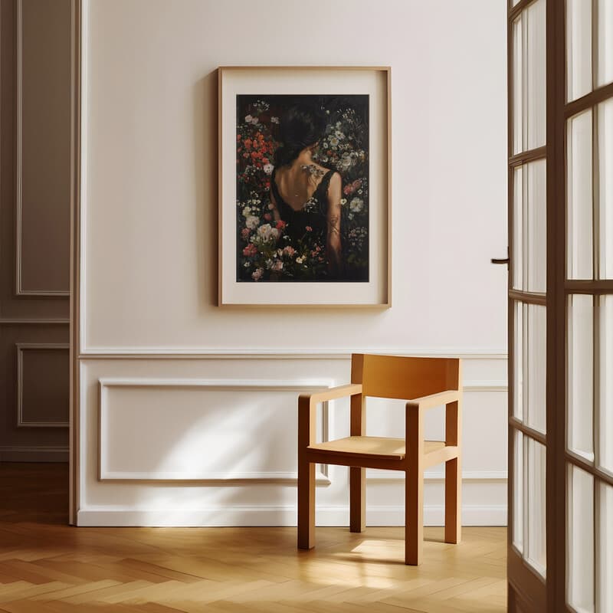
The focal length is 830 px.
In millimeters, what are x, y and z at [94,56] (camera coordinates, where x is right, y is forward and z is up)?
(-911, 3586, 1075)

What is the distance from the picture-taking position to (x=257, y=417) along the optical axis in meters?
3.63

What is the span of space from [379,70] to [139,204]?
3.89 ft

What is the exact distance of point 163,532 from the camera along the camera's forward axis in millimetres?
3490

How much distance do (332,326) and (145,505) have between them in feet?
3.67

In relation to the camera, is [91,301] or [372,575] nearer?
[372,575]

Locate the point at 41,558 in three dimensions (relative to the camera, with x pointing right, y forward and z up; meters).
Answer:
(-0.98, 3.10, -0.94)

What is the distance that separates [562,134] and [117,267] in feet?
7.27

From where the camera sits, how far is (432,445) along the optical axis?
3.32 m

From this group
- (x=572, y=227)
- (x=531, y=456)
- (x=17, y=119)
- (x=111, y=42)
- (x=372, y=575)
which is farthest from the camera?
(x=17, y=119)

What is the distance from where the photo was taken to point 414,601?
2.66m

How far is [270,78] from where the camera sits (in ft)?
11.8

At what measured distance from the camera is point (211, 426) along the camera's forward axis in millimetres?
3625

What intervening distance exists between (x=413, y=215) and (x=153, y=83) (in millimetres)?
1261

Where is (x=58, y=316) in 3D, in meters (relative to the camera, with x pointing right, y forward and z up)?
(-1.52, 5.12, -0.06)

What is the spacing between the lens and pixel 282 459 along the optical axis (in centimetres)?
362

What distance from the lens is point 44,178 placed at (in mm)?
5121

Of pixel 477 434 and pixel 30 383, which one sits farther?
pixel 30 383

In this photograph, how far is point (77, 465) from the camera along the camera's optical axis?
360cm

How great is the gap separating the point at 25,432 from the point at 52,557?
84.1 inches

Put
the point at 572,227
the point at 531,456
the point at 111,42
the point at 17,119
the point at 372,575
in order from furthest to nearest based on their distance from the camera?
the point at 17,119 → the point at 111,42 → the point at 372,575 → the point at 531,456 → the point at 572,227

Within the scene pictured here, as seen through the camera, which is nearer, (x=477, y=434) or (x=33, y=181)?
(x=477, y=434)

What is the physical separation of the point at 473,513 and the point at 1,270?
3.20 metres
